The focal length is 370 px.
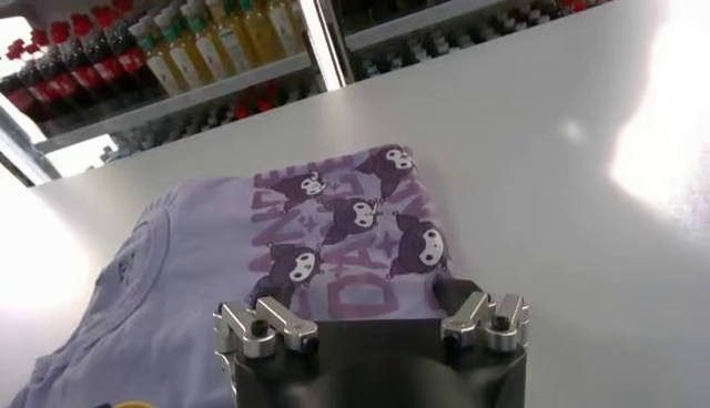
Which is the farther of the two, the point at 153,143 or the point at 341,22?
the point at 153,143

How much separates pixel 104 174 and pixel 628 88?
0.66 meters

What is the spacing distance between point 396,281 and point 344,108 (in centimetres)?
29.3

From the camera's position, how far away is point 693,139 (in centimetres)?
26.1

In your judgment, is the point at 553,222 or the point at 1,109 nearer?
the point at 553,222

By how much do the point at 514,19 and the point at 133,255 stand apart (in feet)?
3.91

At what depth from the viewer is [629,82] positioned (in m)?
0.33

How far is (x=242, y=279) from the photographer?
0.882 ft

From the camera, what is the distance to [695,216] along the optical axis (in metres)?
0.22

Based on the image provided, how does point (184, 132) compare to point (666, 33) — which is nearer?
point (666, 33)

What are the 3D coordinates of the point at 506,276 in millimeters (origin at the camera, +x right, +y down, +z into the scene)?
(88, 41, 219)

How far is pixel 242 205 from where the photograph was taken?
320mm

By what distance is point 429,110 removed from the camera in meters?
0.40

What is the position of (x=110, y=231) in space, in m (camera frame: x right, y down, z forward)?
(-0.281, 0.026, 0.412)

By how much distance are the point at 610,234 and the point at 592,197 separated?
3.4cm

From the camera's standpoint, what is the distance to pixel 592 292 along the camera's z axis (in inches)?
7.78

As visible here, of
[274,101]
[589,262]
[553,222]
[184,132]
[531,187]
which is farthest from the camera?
[184,132]

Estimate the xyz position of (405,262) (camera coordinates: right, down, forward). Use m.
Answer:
(0.030, 0.035, 0.240)

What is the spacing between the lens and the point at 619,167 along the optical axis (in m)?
0.26

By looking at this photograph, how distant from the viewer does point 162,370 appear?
0.773ft

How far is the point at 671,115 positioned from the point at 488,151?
0.14 m

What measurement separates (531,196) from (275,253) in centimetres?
19.2

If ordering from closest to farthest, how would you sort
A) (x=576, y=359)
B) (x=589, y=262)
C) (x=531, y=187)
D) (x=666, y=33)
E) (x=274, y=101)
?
(x=576, y=359), (x=589, y=262), (x=531, y=187), (x=666, y=33), (x=274, y=101)
